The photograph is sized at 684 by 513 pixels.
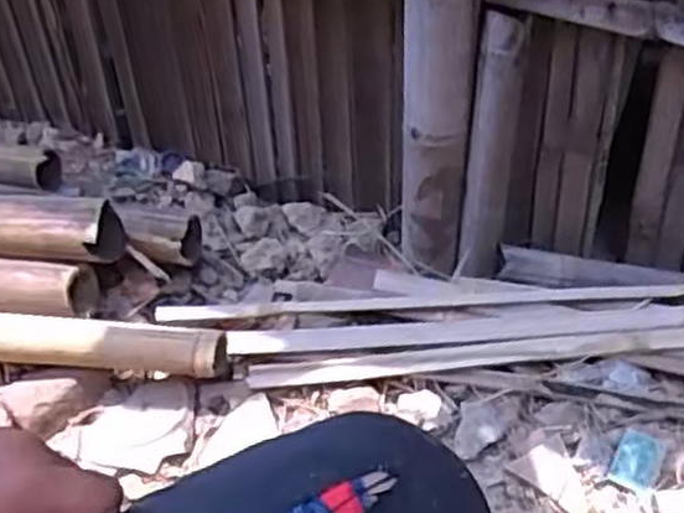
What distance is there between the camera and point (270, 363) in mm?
963

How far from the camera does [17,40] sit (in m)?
1.188

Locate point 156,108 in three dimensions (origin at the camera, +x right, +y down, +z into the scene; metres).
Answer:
(-0.250, -0.205, 1.239)

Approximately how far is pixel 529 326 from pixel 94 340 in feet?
1.512

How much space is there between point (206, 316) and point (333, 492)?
0.585 metres

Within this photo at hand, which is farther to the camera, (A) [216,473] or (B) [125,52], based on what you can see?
(B) [125,52]

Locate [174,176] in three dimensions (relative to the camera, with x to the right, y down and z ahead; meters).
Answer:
(-0.210, -0.102, 1.145)

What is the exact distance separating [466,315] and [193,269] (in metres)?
0.343

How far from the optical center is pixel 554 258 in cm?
100.1

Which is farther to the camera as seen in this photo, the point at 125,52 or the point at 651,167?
the point at 125,52

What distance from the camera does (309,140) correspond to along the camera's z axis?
1.124m

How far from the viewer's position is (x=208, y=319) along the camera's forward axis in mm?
983

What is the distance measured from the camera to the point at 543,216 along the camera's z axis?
1027 mm

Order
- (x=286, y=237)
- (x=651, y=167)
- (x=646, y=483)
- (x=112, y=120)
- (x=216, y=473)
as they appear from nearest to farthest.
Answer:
(x=216, y=473) < (x=646, y=483) < (x=651, y=167) < (x=286, y=237) < (x=112, y=120)

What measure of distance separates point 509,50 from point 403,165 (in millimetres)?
202

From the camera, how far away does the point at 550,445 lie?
35.23 inches

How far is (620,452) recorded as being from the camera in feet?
2.915

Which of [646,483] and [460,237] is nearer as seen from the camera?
[646,483]

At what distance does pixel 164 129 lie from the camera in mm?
1269

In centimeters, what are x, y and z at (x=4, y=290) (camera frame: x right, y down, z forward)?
(-35.3, 3.7, 97.5)

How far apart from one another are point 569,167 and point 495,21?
214 mm

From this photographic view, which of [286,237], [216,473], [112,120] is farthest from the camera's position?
[112,120]

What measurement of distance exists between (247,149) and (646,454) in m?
0.691
